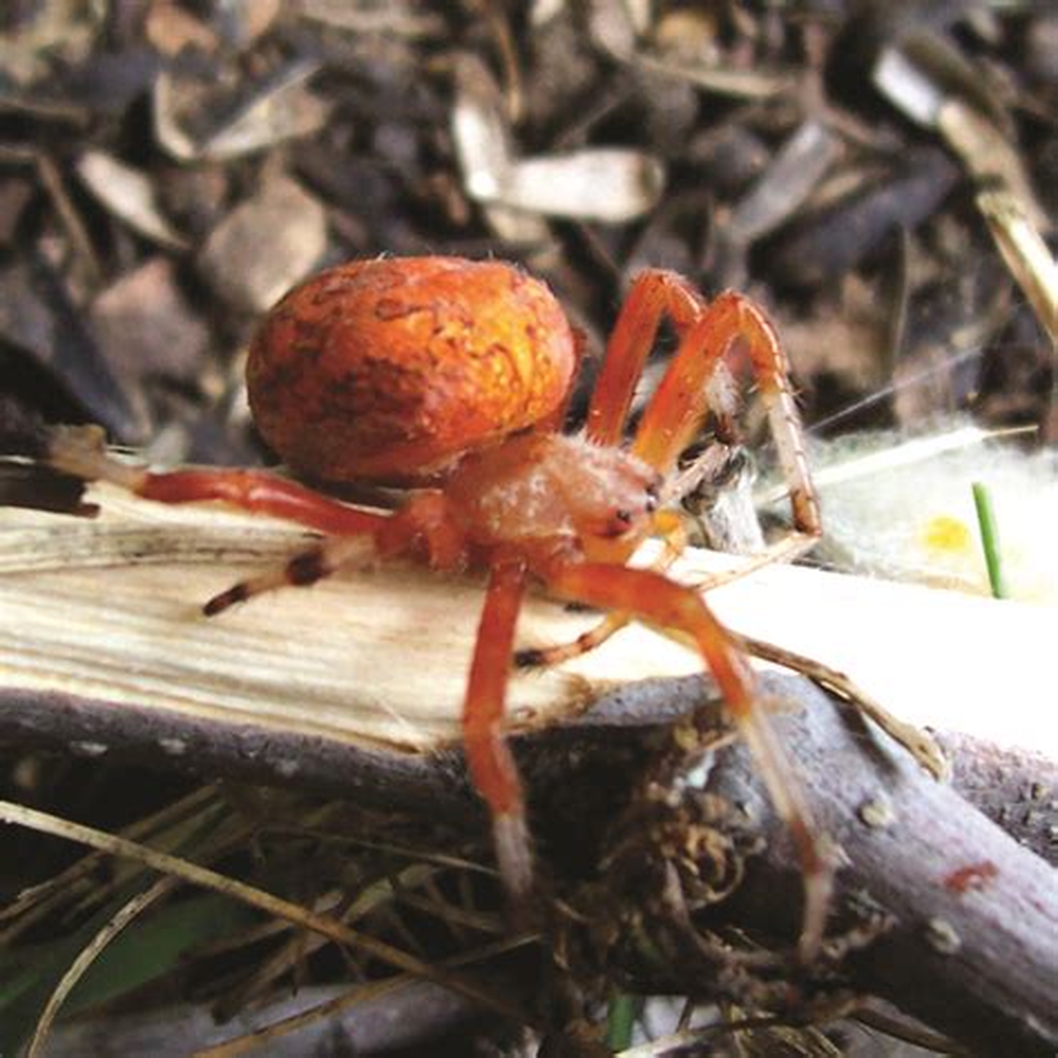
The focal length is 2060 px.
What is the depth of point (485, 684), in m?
0.070
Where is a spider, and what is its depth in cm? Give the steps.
Position in the image: (505, 478)
Endpoints: (264, 324), (826, 847)
Size in pixels = sqrt((826 - 264)^2 + (847 - 324)^2) = 768 px
Actual size: about 2.9 cm
Distance from the camera = focal length * actual size / size in pixels = 2060 * 2.9 / 768 = 7.8 cm
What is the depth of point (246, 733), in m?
0.071
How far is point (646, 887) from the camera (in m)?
0.067
